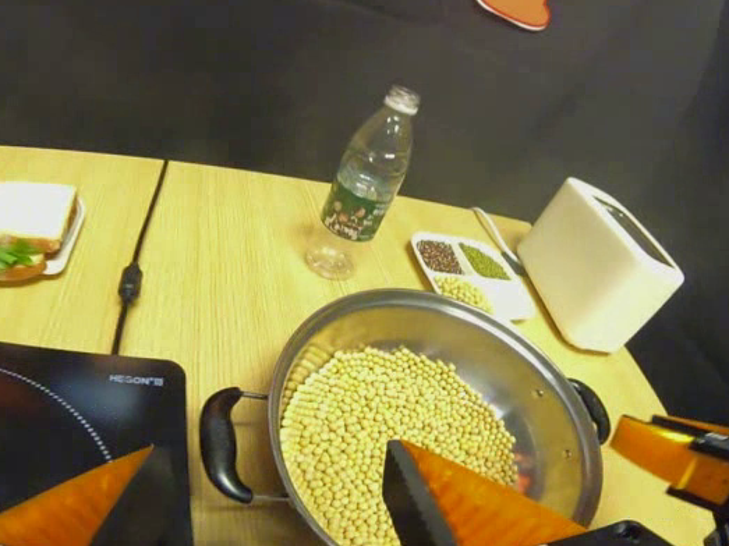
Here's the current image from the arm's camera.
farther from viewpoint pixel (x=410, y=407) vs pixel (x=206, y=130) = pixel (x=206, y=130)
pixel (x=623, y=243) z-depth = 47.3cm
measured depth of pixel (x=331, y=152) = 61.0cm
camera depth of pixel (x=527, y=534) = 8.9cm
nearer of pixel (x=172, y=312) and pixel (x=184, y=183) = pixel (x=172, y=312)
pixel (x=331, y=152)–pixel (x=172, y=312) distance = 36.6cm
